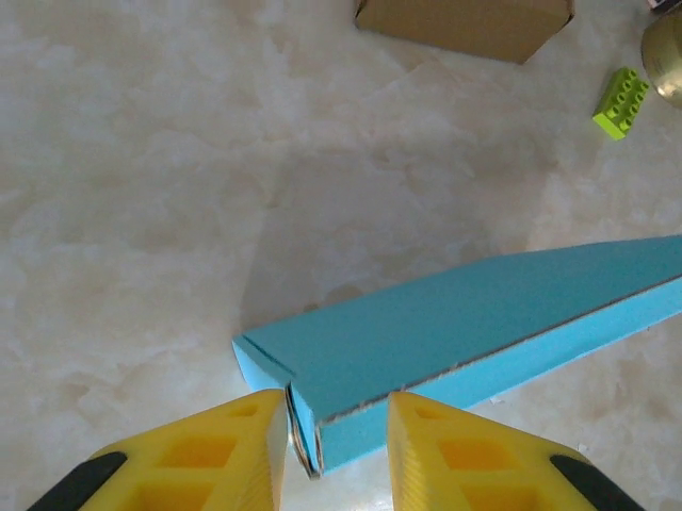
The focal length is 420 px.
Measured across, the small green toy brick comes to three centimetres.
